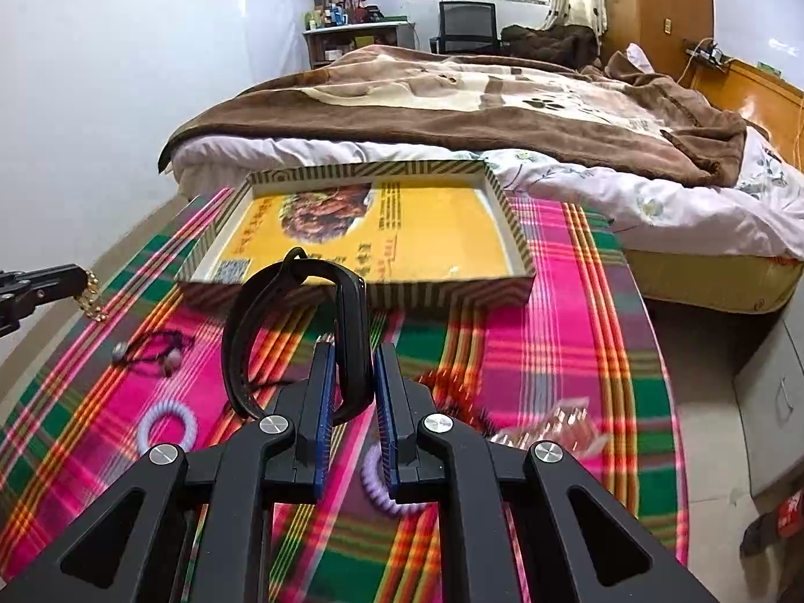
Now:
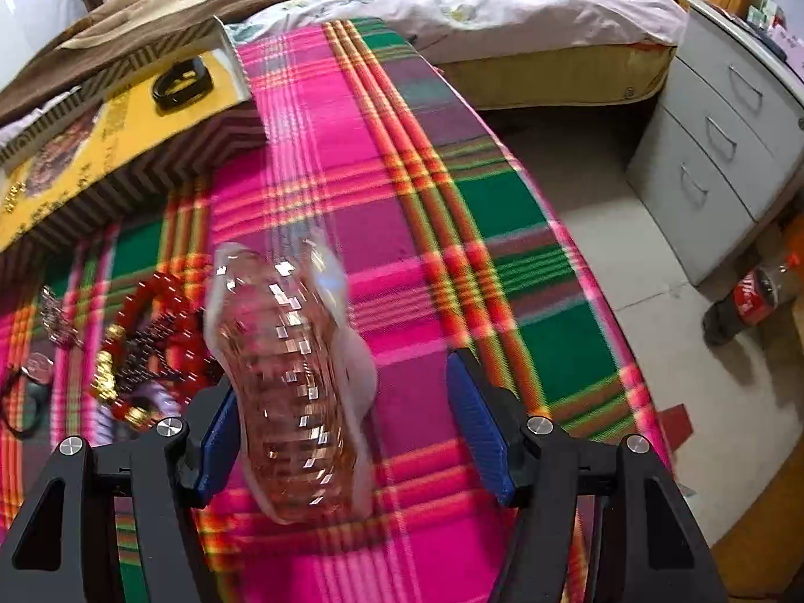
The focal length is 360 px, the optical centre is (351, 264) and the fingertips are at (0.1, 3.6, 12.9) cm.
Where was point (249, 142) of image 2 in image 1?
[517, 301]
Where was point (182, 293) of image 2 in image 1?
[463, 391]
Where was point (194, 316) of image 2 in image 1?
[472, 411]
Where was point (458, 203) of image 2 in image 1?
[629, 391]
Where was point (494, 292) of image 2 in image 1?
[632, 451]
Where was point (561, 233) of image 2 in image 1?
[676, 426]
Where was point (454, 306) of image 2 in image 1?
[611, 451]
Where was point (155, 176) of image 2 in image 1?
[449, 297]
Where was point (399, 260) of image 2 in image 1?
[592, 417]
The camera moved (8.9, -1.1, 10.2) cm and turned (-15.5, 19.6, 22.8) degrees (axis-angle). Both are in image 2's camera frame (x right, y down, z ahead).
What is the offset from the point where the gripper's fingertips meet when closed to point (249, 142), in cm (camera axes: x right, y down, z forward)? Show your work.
Match in image 1: (517, 301)
Lens distortion: too large to triangulate
Depth by eye ≈ 20.3 cm
Right of the camera ≈ -6.2 cm
Down from the camera ≈ -7.4 cm
Offset = (right, down, depth) - fingertips = (-6.2, -7.4, 20.3) - (0.1, 3.6, 12.9) = (-6.3, -11.0, 7.4) cm
Is that point where the fingertips would close? no
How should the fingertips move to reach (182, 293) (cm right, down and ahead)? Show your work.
Match in image 1: (463, 391)
Lens distortion: too large to triangulate
Depth by eye ≈ 14.9 cm
Right of the camera ≈ -7.6 cm
Down from the camera ≈ 1.3 cm
Offset = (right, down, depth) - fingertips = (-7.6, 1.3, 14.9) - (0.1, 3.6, 12.9) = (-7.7, -2.3, 2.0) cm
Is that point where the fingertips would close? no
